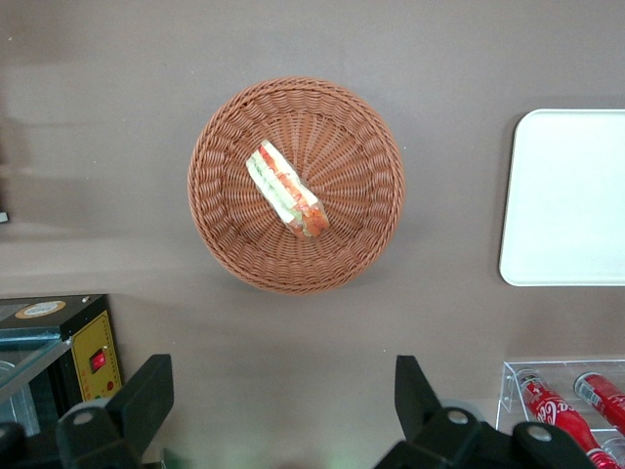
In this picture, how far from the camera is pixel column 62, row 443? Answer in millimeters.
The camera is 95 mm from pixel column 62, row 443.

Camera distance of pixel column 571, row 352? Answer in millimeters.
Estimated at 627 mm.

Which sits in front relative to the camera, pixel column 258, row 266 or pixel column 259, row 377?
Closer: pixel column 258, row 266

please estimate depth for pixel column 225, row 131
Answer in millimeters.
I'd say 511 mm.

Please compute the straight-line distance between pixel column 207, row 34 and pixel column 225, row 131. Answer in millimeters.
My estimate is 137 mm.

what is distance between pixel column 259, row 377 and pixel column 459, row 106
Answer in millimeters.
Approximately 527 mm.

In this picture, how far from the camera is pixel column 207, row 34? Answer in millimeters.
Around 515 mm.

